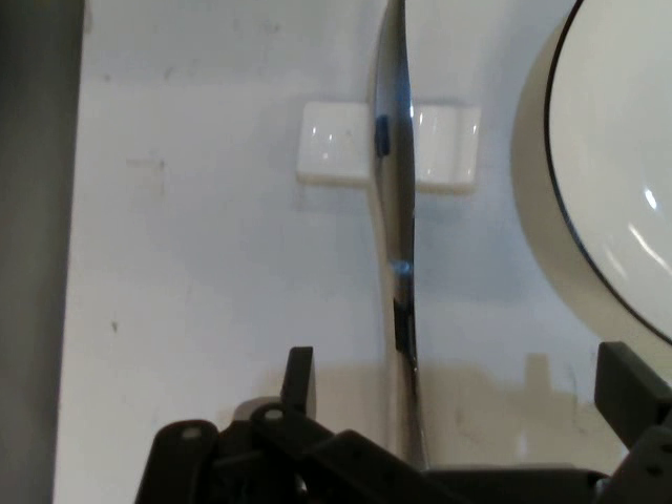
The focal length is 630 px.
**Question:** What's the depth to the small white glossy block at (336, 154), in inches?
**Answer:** around 10.4 in

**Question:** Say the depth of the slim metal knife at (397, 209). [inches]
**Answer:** around 10.5 in

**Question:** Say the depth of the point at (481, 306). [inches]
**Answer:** around 10.2 in

